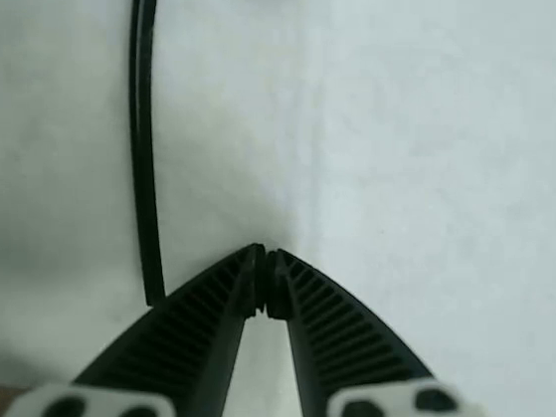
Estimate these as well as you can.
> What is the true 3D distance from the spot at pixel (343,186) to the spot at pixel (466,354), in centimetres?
7.1
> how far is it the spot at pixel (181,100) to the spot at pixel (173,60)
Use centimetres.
0.9
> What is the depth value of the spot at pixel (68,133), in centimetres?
10.8
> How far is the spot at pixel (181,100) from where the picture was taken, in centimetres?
10.7
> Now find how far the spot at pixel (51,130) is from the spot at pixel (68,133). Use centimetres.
0.4
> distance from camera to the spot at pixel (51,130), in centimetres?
10.8
